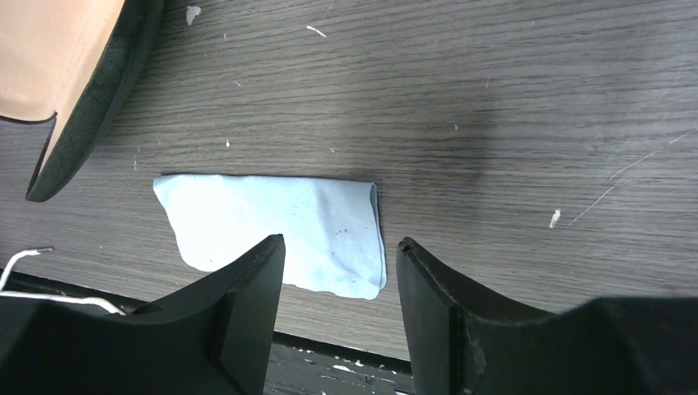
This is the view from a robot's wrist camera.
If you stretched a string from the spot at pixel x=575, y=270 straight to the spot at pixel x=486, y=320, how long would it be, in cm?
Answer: 11.3 cm
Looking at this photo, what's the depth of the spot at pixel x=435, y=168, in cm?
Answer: 15.2 cm
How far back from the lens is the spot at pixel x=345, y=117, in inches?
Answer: 6.2 in
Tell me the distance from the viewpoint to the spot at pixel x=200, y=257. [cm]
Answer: 23.3 cm
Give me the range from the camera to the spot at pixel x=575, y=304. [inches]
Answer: 6.0 in
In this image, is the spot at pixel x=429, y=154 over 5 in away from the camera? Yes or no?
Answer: yes
